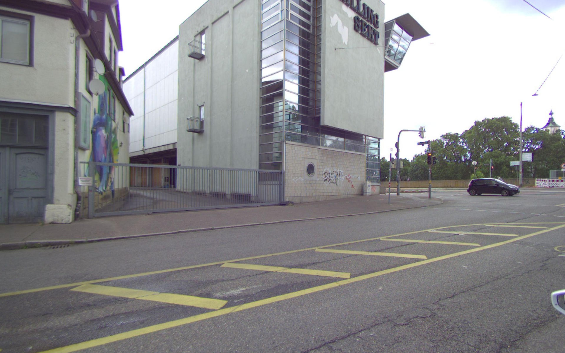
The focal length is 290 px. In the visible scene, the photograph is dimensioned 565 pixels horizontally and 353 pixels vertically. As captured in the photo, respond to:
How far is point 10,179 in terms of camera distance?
9059mm

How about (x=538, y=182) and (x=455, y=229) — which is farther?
(x=538, y=182)

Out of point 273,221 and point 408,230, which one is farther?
point 273,221

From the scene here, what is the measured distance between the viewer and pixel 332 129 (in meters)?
21.1

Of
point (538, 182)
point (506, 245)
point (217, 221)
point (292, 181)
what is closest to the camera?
point (506, 245)

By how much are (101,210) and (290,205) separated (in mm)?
8807

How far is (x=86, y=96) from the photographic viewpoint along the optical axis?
11817 mm

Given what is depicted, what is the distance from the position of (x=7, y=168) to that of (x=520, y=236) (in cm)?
1473

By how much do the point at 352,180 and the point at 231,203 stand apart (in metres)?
11.6

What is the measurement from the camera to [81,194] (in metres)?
10.9

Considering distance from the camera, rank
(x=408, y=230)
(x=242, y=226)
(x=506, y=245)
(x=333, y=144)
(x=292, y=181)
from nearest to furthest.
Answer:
(x=506, y=245)
(x=408, y=230)
(x=242, y=226)
(x=292, y=181)
(x=333, y=144)

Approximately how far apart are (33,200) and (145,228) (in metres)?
3.93

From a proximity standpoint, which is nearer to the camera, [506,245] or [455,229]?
[506,245]

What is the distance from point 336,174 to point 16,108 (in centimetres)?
1750

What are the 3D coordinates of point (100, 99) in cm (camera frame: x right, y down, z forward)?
(-911, -375, 1437)

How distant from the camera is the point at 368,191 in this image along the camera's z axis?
23.8 m

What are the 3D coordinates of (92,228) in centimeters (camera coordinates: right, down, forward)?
(-563, 139, 847)

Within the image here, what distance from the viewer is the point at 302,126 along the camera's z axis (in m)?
20.1

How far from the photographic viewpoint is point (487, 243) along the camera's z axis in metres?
6.57

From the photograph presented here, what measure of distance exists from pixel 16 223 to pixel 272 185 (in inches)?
465

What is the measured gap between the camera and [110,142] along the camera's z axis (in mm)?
16945

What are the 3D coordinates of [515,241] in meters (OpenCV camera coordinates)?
(5.43, 1.41, 6.81)

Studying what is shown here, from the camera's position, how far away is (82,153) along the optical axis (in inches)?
449
